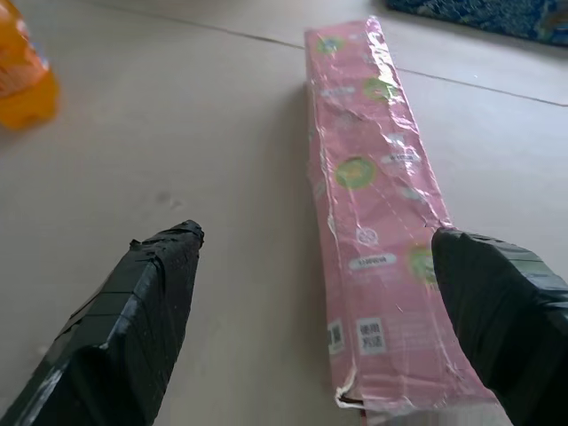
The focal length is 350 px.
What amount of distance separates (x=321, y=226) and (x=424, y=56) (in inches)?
10.09

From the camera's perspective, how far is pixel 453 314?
0.289 ft

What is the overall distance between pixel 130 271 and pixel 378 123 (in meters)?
0.175

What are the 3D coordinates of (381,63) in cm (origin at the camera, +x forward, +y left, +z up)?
(24.3, -7.0, 10.5)

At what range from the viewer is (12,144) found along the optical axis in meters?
0.260

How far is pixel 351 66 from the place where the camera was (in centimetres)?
24.3

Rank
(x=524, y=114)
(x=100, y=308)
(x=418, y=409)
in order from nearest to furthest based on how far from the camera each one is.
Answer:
(x=100, y=308), (x=418, y=409), (x=524, y=114)

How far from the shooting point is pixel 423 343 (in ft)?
0.447

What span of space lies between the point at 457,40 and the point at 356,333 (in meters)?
0.344

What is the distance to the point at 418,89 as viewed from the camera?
12.15 inches

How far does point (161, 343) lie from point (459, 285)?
0.232ft

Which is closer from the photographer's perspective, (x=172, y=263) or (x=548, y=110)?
(x=172, y=263)

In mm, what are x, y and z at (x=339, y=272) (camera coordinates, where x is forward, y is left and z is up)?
(159, -26, -26)

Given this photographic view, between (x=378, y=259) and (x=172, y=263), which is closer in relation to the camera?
(x=172, y=263)

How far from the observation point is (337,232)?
17.0 cm

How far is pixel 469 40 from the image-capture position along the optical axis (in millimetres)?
355

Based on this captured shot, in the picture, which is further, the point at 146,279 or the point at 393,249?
the point at 393,249

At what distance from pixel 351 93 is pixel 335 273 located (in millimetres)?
126

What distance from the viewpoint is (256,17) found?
14.64 inches

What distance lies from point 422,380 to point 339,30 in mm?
248

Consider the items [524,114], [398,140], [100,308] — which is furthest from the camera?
[524,114]

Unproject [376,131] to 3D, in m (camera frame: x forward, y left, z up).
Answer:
(0.203, -0.055, 0.048)

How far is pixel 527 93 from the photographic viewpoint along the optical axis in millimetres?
307
